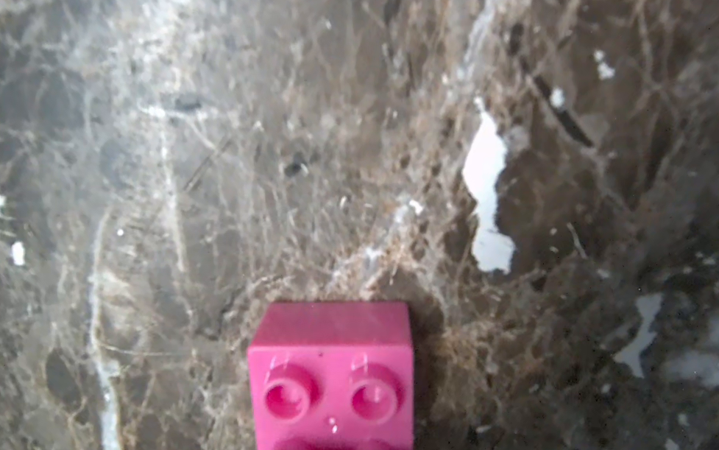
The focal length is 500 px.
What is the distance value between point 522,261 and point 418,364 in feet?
0.105

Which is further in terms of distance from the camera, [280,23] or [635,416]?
[635,416]

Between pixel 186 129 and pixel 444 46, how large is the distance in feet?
0.176

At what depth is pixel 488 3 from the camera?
0.303ft

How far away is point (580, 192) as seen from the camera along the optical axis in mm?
102

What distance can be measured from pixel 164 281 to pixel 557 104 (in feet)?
0.296

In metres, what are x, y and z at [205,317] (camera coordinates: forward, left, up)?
(0.113, 0.036, -0.020)

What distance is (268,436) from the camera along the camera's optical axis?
96 millimetres

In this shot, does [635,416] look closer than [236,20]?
No

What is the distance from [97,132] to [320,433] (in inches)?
2.89

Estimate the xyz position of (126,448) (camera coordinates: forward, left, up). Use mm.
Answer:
(125, 61, -54)

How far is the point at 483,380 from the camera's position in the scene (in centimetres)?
11.5

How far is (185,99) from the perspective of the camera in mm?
99

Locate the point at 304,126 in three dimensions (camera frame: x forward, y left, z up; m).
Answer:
(0.100, 0.011, 0.018)

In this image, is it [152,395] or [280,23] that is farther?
[152,395]

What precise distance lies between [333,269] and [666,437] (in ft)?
0.281

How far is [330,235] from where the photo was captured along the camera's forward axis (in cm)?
10.6

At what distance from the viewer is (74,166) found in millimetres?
104

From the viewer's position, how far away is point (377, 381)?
0.294ft

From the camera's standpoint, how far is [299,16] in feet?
0.309

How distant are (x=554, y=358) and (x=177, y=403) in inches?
3.55
